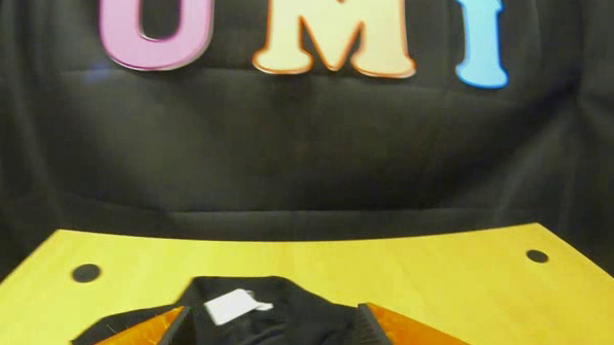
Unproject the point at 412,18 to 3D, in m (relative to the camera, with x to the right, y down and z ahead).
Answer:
(0.235, -0.375, 0.606)

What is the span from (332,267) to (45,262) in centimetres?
48.0

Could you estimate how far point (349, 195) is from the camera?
730mm

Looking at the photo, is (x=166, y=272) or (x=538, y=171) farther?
(x=538, y=171)

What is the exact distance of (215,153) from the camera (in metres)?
0.670

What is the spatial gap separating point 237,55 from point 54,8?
52.2 cm

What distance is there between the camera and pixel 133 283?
0.398 meters

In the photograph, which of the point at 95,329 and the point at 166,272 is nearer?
the point at 95,329

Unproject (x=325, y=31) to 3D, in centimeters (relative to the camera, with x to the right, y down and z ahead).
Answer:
(4.2, -32.3, 60.4)

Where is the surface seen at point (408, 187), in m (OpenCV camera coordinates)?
(0.239, 0.041, 0.741)

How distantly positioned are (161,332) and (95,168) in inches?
27.72

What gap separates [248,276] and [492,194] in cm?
63.6

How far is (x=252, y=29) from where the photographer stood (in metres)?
0.591

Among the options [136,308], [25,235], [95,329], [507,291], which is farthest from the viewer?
[25,235]

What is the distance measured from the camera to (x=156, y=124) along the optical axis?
2.089 ft

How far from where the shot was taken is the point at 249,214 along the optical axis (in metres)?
0.720

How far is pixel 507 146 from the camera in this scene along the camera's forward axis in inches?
27.35

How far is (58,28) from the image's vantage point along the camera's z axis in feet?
1.778

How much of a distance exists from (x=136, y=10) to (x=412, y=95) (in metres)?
0.637

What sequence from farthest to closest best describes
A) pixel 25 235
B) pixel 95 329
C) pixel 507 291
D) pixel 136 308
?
pixel 25 235 → pixel 507 291 → pixel 136 308 → pixel 95 329

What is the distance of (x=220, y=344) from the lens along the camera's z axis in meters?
0.304

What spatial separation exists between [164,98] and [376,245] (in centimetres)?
53.6
